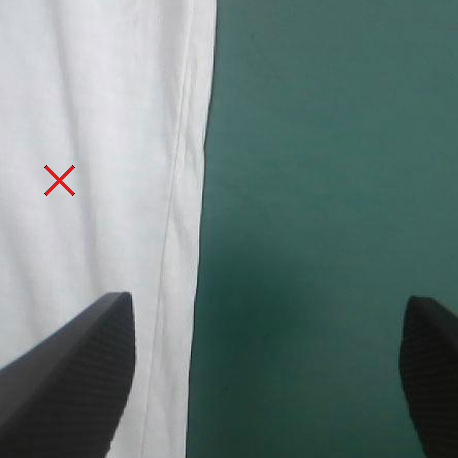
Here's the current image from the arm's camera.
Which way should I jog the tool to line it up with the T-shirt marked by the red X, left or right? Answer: left
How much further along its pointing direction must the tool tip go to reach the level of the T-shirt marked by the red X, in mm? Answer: 142
